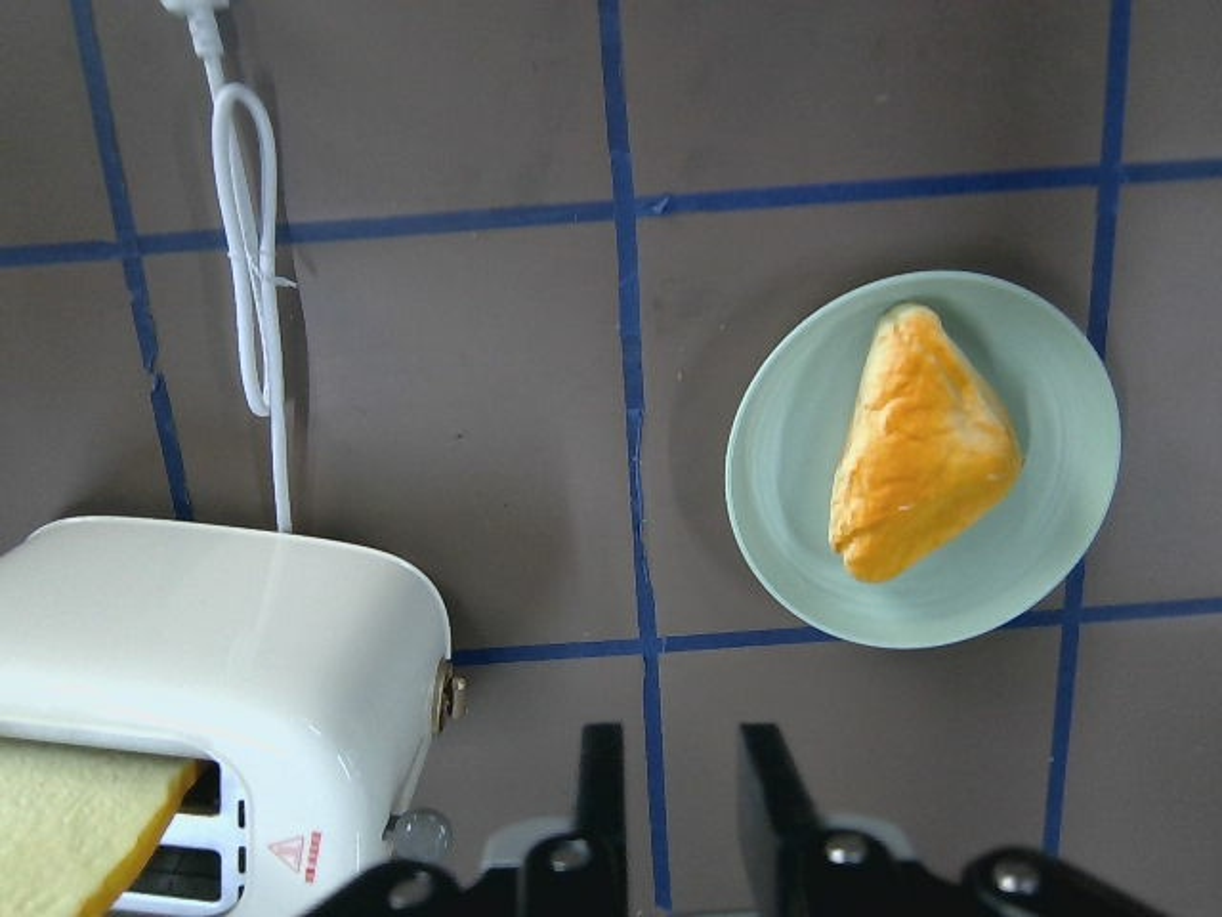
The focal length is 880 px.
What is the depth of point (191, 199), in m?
0.430
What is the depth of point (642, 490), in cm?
47.2
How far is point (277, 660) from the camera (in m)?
0.362
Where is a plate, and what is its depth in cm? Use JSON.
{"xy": [1012, 558], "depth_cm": 47.5}
